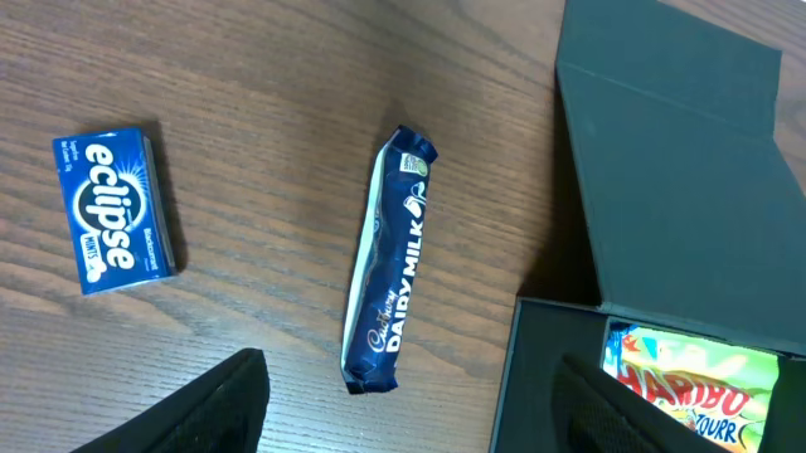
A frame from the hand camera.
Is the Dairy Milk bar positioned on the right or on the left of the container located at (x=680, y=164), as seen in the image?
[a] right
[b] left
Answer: b
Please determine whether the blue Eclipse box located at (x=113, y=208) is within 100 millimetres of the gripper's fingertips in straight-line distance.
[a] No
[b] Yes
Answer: a
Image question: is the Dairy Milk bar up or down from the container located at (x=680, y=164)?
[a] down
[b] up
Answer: a
